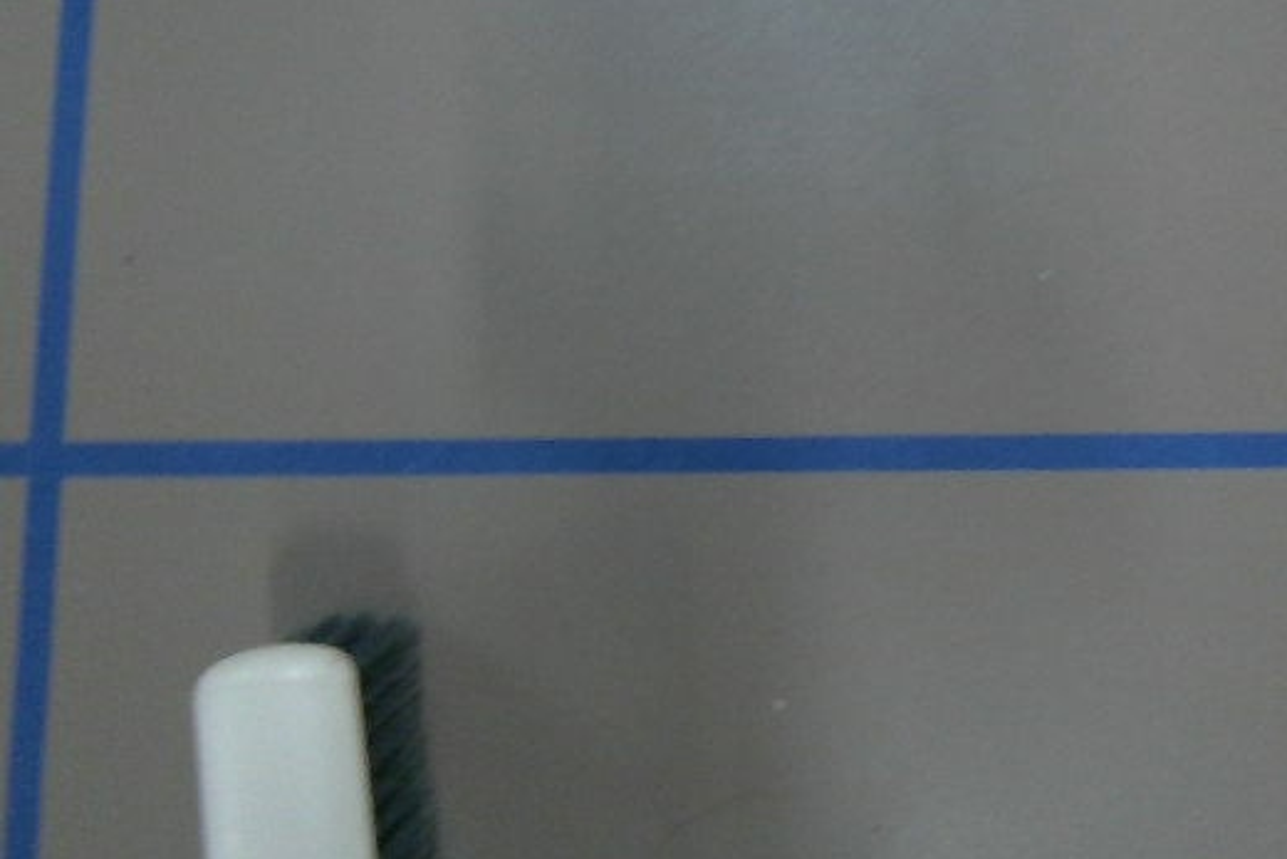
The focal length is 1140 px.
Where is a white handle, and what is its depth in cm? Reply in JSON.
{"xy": [278, 711], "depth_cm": 27.6}
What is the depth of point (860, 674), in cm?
31.7
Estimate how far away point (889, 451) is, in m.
0.320
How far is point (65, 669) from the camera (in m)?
0.321
